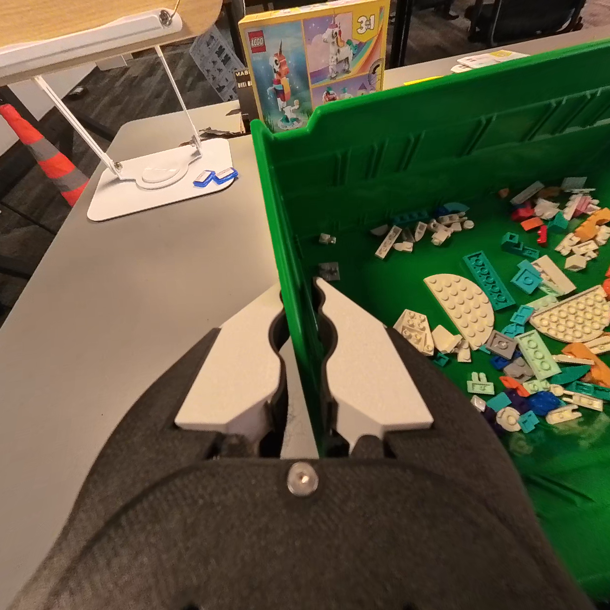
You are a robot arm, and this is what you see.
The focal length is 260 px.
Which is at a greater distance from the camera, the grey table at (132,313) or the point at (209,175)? Probably the point at (209,175).
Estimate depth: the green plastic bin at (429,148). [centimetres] That's 16.9 cm.
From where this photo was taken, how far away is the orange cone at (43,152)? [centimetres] 98.9 cm, roughly.
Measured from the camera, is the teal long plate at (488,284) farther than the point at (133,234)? nope
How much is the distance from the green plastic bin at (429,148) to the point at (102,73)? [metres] Around 5.493 m.
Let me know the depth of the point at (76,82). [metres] It's 3.248 m away.
